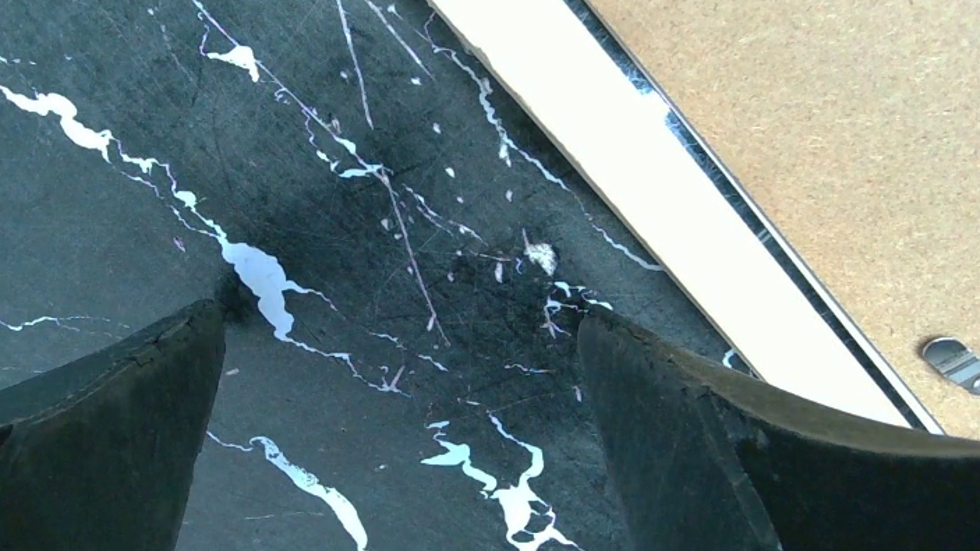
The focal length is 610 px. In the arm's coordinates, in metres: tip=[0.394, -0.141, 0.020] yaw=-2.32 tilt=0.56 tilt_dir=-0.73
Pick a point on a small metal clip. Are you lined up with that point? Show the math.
Small metal clip: at (968, 370)
Where the gripper would land: (399, 311)
Error right in the image: about 0.142 m
Error up in the image: about -0.014 m
Image right, in the arm's axes = (cos(yaw), sin(yaw)) = (cos(-2.32), sin(-2.32)) = (-0.681, -0.732)
Image up, in the arm's axes = (-sin(yaw), cos(yaw)) = (0.732, -0.681)
Move = error right * image right + error up * image up = 0.142 * (-0.681, -0.732) + (-0.014) * (0.732, -0.681) = (-0.107, -0.094) m
Goal = tip + move = (0.394, -0.141) + (-0.107, -0.094) = (0.287, -0.235) m
Distance to move = sqrt((-0.107)^2 + (-0.094)^2) = 0.142 m
Lined up (within 0.02 m)? 0.142 >= 0.02, so no
